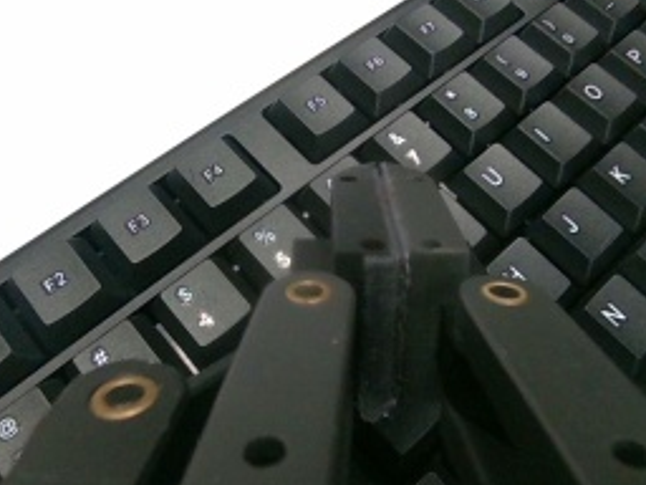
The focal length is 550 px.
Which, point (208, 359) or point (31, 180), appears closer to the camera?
point (208, 359)

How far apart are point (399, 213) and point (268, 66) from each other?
0.089 m

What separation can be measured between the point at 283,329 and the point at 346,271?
0.055 feet

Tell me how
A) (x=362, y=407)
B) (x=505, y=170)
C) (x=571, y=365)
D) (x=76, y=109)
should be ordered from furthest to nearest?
1. (x=76, y=109)
2. (x=505, y=170)
3. (x=362, y=407)
4. (x=571, y=365)

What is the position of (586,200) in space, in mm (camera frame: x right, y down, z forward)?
(57, -9, 117)

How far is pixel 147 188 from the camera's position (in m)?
0.115

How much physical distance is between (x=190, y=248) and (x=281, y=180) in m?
0.024

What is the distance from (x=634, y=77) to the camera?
134mm

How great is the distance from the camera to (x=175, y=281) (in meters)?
0.108

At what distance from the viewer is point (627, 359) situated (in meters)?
0.103

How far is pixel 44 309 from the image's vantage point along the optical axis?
0.103 meters

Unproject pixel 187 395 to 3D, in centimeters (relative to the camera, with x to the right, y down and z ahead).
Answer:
(-1.6, 1.8, 6.5)

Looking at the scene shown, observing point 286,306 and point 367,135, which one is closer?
point 286,306

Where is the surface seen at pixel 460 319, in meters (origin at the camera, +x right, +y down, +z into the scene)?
(0.019, 0.011, 0.074)

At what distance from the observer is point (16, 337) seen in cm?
10.3

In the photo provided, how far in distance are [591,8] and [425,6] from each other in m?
0.044

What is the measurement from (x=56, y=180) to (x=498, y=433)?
120 mm

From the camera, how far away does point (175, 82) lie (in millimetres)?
155

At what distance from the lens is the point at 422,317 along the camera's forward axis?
3.29 inches

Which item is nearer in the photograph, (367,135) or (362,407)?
(362,407)

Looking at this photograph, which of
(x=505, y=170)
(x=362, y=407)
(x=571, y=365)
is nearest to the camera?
(x=571, y=365)

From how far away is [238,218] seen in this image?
0.117 m
